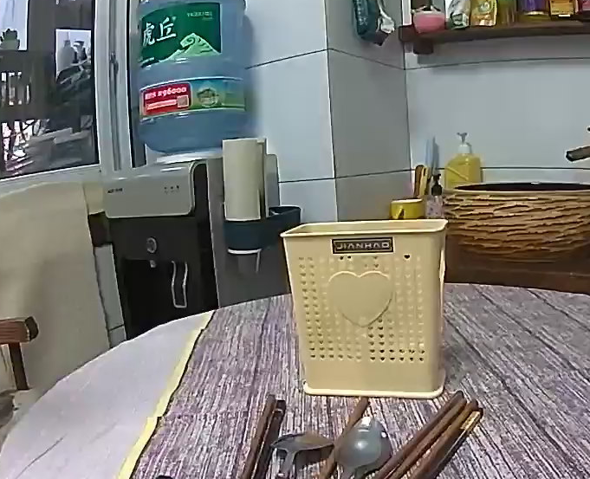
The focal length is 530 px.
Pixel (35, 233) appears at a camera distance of 111.9cm.
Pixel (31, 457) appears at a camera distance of 41.4cm.
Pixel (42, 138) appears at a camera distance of 121.1cm.
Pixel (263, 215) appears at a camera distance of 110.8cm.
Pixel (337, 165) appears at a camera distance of 121.2cm.
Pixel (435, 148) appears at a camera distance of 146.3cm.
